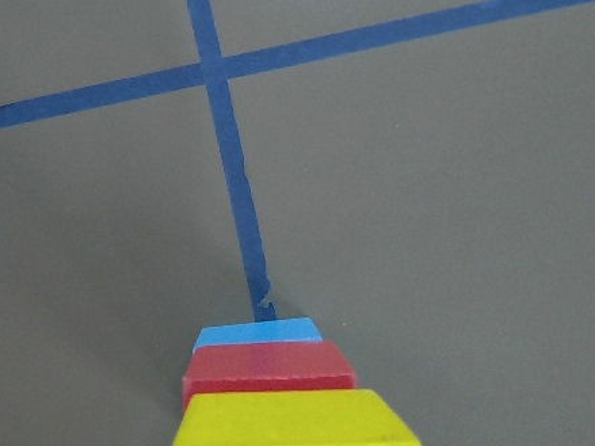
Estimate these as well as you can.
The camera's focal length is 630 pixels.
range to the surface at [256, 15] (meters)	0.277
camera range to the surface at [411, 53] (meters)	0.283
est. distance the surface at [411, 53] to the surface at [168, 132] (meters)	0.113
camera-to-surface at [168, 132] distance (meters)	0.274
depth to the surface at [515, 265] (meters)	0.287
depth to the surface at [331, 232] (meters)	0.280
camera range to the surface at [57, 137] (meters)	0.270
